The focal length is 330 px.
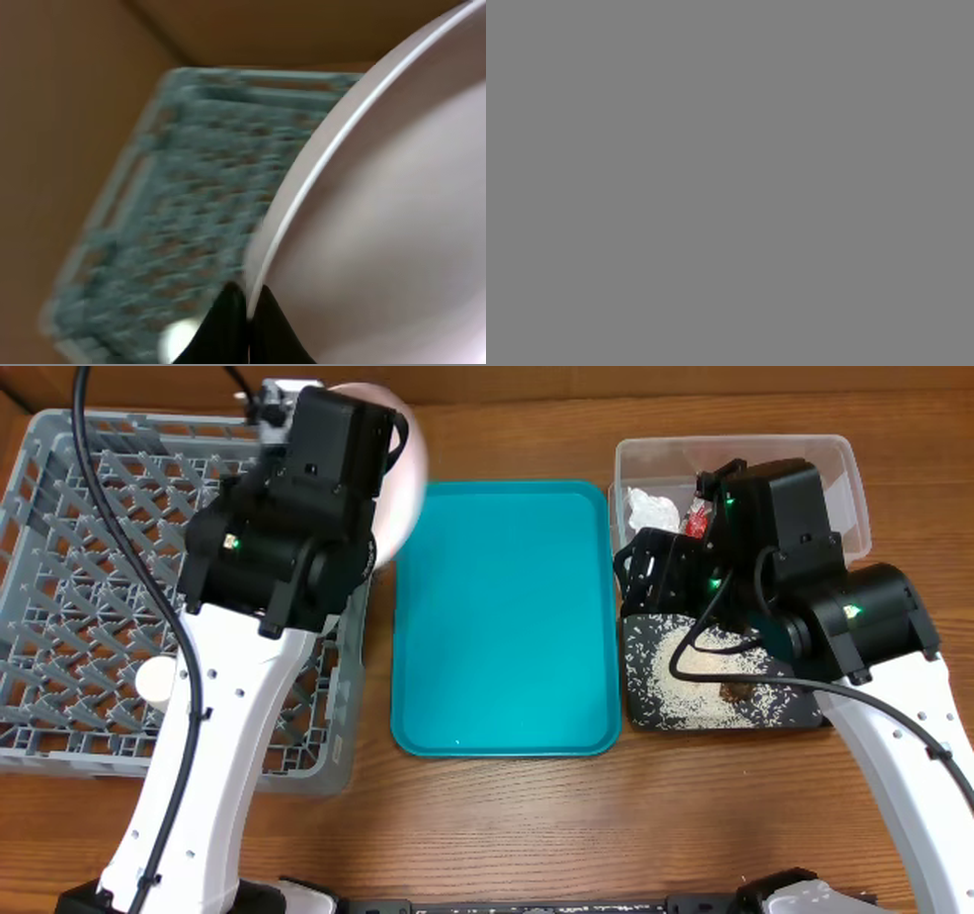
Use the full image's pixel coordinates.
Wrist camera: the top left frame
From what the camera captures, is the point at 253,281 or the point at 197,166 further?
the point at 197,166

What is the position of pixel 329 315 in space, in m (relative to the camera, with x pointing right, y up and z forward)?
(0.032, -0.050, 0.122)

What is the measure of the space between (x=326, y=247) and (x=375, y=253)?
2.7cm

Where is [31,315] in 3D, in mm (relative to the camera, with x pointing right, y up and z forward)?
(-374, -238, 581)

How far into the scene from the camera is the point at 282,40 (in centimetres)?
58.5

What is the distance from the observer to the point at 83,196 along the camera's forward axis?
2.091 ft

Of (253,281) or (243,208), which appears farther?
(243,208)

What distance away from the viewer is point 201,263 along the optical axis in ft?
1.69

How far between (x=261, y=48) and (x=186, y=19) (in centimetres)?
15.9

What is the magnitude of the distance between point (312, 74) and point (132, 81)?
1.367 ft

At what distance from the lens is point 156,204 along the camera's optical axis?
605 mm

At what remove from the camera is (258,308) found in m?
0.08

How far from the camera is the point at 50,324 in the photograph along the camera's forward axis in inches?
20.19

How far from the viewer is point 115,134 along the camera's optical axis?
0.68 m

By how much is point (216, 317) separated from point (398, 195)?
0.09 meters

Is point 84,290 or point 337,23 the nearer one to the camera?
point 337,23

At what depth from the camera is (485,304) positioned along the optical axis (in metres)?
0.16
